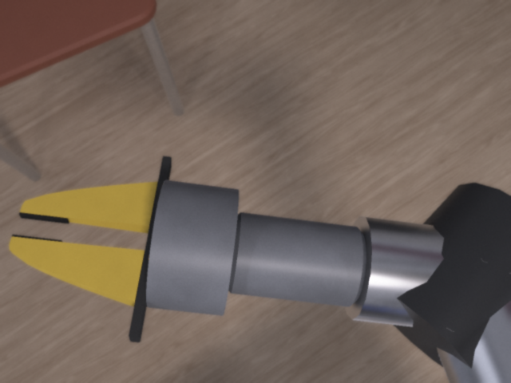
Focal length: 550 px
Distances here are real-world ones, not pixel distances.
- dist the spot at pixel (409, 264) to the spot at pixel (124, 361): 104.9 cm.
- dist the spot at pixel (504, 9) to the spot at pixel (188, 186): 139.9 cm.
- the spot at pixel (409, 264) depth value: 31.3 cm.
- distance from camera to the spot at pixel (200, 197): 31.2 cm.
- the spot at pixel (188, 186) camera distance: 32.2 cm.
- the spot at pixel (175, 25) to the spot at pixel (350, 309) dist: 123.1 cm.
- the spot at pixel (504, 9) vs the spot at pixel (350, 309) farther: The spot at pixel (504, 9).
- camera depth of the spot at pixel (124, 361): 123.1 cm.
